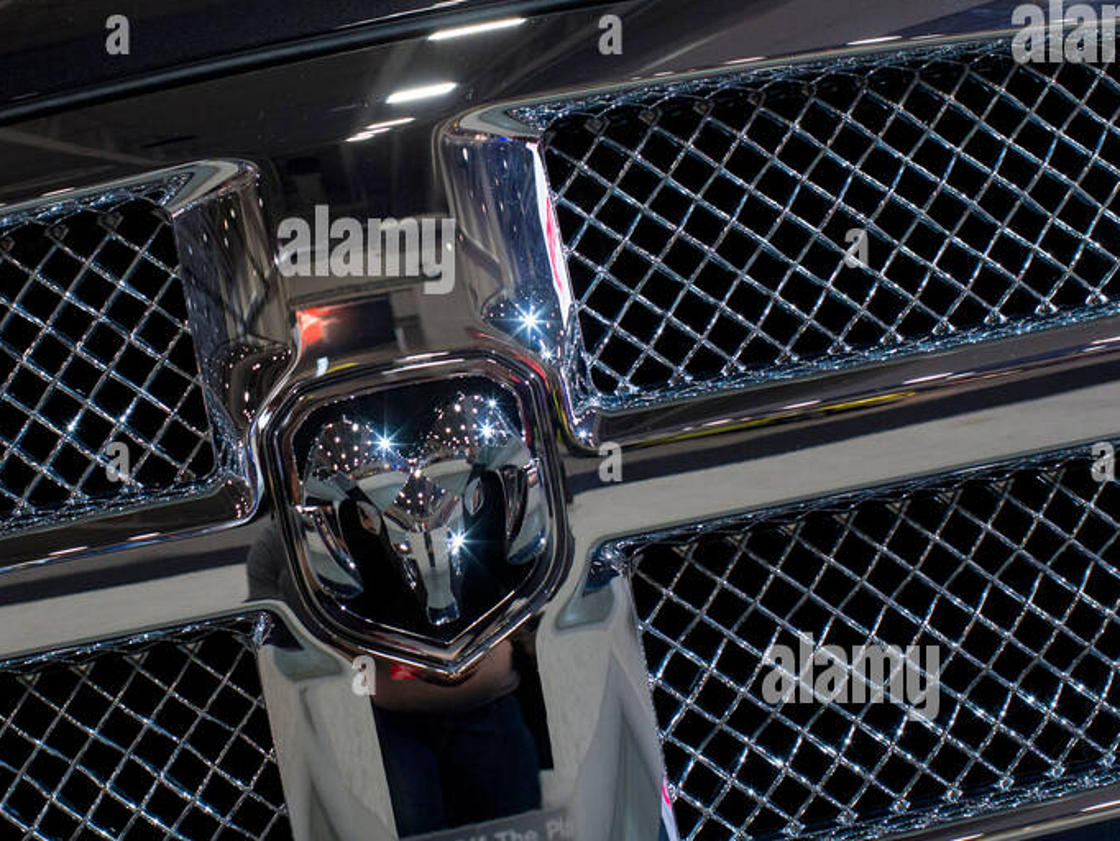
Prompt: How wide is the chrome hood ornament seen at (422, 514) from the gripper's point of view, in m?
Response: 0.159

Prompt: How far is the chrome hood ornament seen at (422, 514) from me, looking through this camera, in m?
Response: 1.357

